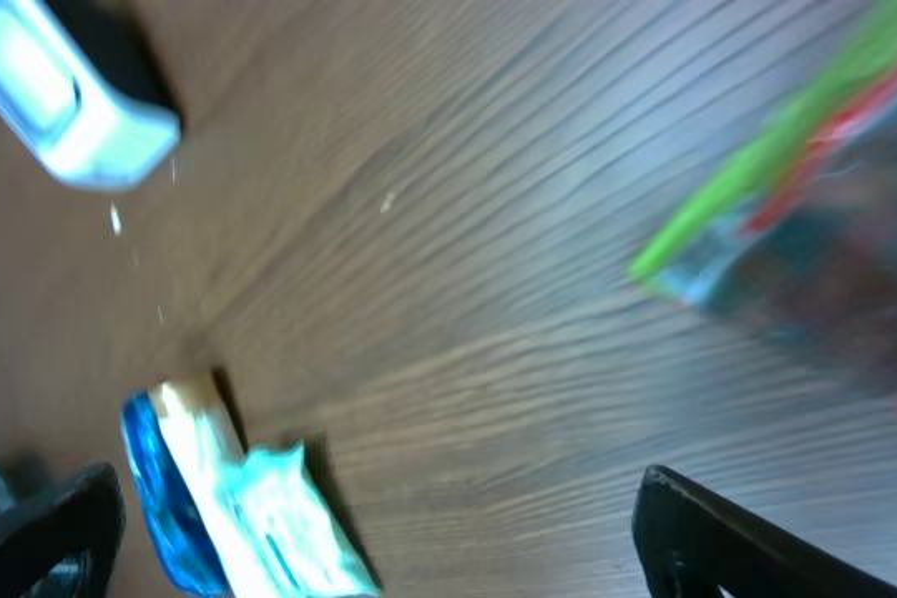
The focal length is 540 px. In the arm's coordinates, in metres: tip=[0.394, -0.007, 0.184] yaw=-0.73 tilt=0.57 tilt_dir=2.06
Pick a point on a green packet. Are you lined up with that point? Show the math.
Green packet: at (872, 55)
Going straight down, the gripper lands at: (588, 286)
Offset right in the picture ≈ 0.087 m
Offset up in the picture ≈ 0.095 m
Picture right, in the arm's axes = (cos(yaw), sin(yaw)) = (cos(-0.73), sin(-0.73)) = (0.745, -0.667)
Picture up, in the arm's axes = (-sin(yaw), cos(yaw)) = (0.667, 0.745)
Move = offset right * picture right + offset up * picture up = 0.087 * (0.745, -0.667) + 0.095 * (0.667, 0.745) = (0.128, 0.013) m
New position = tip + move = (0.394, -0.007) + (0.128, 0.013) = (0.522, 0.006) m
Distance to move = sqrt(0.128^2 + 0.013^2) = 0.129 m
Lined up (within 0.02 m)? 0.129 >= 0.02, so no
